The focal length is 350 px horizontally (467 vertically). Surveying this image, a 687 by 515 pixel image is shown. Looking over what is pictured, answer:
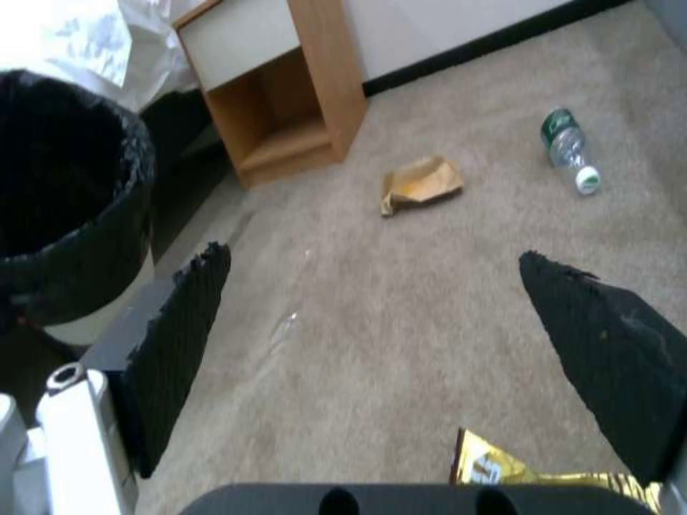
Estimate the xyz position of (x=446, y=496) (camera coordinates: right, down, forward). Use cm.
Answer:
(1.4, 2.5, 4.9)

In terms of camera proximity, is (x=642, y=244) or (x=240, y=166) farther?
(x=240, y=166)

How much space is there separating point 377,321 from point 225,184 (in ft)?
3.193

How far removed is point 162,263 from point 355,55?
84.1cm

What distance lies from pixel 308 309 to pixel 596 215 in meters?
0.507

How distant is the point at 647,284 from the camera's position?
0.446 metres

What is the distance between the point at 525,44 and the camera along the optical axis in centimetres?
108.3

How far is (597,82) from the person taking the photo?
2.594ft

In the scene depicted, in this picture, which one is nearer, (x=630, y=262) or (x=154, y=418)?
(x=154, y=418)

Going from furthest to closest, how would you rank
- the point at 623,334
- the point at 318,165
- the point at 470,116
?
the point at 318,165 > the point at 470,116 > the point at 623,334

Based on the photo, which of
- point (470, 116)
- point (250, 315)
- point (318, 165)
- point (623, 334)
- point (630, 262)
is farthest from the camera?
point (318, 165)

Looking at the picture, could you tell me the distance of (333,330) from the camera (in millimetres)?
622

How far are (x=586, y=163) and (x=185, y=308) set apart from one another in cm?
67.6

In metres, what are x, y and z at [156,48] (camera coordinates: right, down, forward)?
(-0.507, -0.426, 0.928)

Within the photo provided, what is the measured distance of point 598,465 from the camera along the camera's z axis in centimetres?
34.8

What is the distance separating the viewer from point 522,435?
39.3cm

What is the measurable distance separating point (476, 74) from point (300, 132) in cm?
58.2

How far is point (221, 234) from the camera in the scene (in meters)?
1.075

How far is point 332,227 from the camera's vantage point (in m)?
0.847

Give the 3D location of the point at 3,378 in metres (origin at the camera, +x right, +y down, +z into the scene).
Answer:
(-0.773, 0.203, 0.785)

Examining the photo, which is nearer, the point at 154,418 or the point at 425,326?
the point at 154,418

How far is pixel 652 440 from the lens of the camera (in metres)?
0.072
